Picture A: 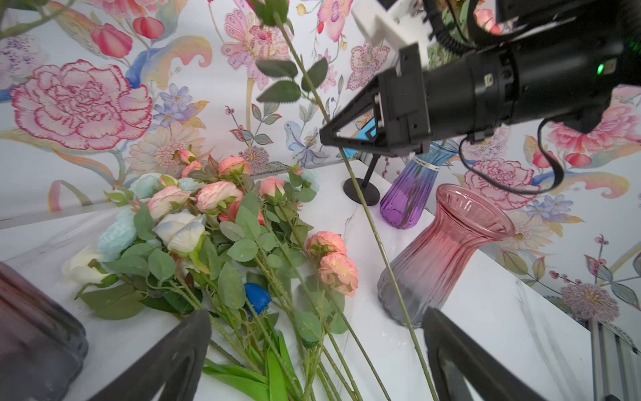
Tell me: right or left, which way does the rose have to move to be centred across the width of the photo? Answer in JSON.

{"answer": "right"}

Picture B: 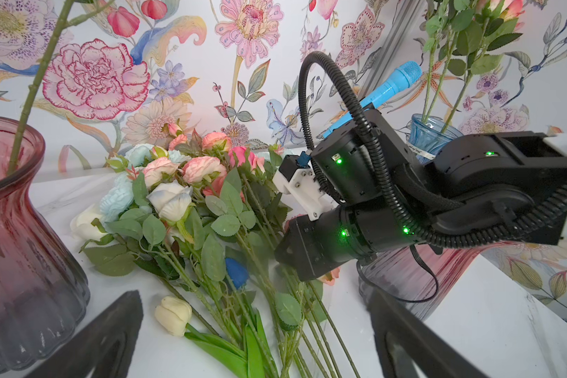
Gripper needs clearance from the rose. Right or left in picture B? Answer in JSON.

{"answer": "right"}

